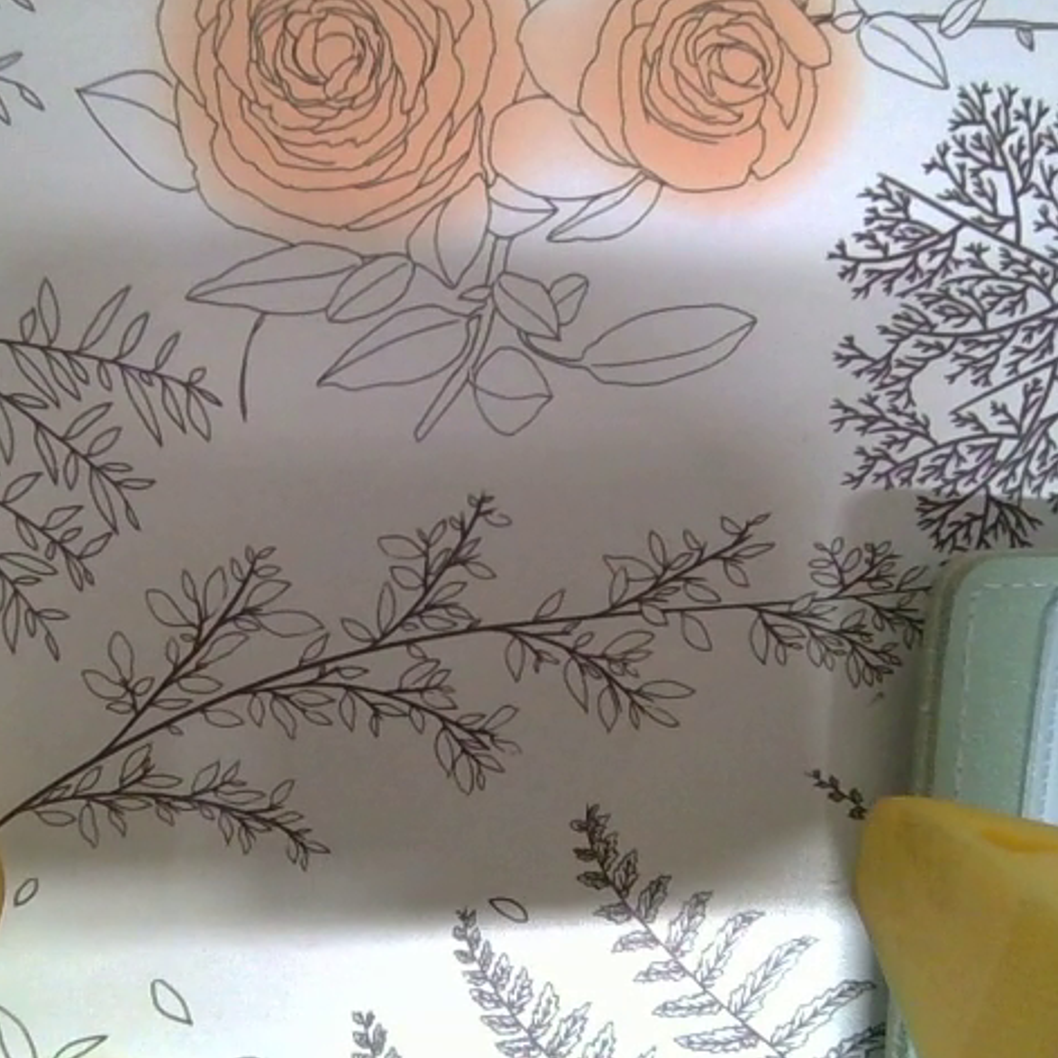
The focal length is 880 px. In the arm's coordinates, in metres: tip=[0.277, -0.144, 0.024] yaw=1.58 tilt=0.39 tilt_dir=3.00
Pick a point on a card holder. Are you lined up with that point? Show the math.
Card holder: at (1036, 704)
Going straight down, the gripper lands at: (424, 803)
Error right in the image ≈ 0.070 m
Error up in the image ≈ 0.012 m
Image right, in the arm's axes = (cos(yaw), sin(yaw)) = (cos(1.58), sin(1.58)) = (-0.009, 1.000)
Image up, in the arm's axes = (-sin(yaw), cos(yaw)) = (-1.000, -0.009)
Move = error right × image right + error up × image up = 0.070 × (-0.009, 1.000) + 0.012 × (-1.000, -0.009) = (-0.013, 0.070) m
Target = tip + move = (0.277, -0.144) + (-0.013, 0.070) = (0.264, -0.074) m
Length of the move = √((-0.013)² + 0.070²) = 0.071 m
Lined up (within 0.02 m)? 0.071 ≥ 0.02, so no
